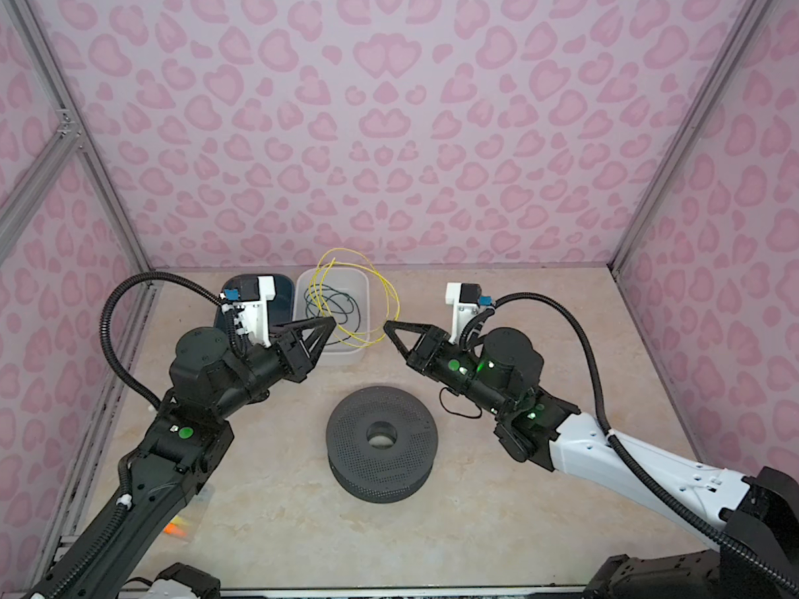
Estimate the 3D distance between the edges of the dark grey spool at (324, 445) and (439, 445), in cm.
20.1
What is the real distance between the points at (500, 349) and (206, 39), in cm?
73.3
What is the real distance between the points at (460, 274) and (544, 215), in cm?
23.7
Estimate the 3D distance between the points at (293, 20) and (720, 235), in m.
0.879
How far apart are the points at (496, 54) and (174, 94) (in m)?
0.599
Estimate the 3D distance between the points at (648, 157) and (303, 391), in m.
0.875
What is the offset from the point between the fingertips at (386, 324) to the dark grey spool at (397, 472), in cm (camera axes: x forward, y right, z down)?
9.4, 2.5, 25.3
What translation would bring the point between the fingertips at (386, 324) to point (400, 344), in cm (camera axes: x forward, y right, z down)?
-2.7, 1.8, 2.9
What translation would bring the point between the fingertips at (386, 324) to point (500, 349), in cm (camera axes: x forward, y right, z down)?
-15.7, 12.5, 2.6
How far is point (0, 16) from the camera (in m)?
0.775
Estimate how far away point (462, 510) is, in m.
0.859
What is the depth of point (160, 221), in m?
1.160
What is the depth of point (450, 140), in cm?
100.8
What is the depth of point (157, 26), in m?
0.844
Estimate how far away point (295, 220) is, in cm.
116.0
